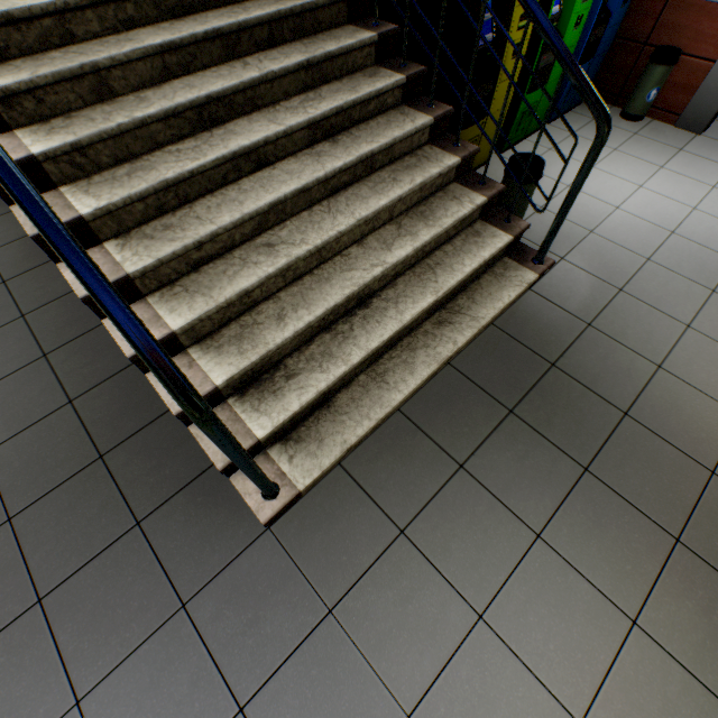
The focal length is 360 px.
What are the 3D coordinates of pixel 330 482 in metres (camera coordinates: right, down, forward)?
(-0.16, 0.70, 2.03)

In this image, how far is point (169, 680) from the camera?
5.17 ft

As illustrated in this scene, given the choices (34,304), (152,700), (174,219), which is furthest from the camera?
(34,304)

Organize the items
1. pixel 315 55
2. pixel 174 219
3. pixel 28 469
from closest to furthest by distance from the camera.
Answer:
pixel 174 219 < pixel 28 469 < pixel 315 55

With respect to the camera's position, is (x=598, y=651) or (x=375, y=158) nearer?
(x=598, y=651)

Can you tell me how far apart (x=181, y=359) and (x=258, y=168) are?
1250 mm

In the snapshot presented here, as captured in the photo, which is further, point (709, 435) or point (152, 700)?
point (709, 435)

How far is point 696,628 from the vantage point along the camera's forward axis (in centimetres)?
165

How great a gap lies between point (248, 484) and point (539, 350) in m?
2.07

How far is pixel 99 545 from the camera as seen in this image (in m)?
1.87

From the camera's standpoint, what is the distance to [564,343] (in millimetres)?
2537

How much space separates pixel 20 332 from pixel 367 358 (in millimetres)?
2596

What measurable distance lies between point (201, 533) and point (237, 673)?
635 millimetres

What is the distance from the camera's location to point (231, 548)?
1857 mm

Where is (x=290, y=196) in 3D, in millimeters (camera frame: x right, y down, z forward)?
(-402, -944, 2090)

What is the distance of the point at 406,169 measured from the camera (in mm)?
2506

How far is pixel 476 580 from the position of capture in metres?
1.77

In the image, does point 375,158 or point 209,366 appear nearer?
point 209,366

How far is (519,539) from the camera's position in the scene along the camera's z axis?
186 centimetres

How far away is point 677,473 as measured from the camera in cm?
204

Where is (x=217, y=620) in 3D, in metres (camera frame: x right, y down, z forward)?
(-0.67, 1.23, 1.69)

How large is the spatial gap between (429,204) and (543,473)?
1.92 metres

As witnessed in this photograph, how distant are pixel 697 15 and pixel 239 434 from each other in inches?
231
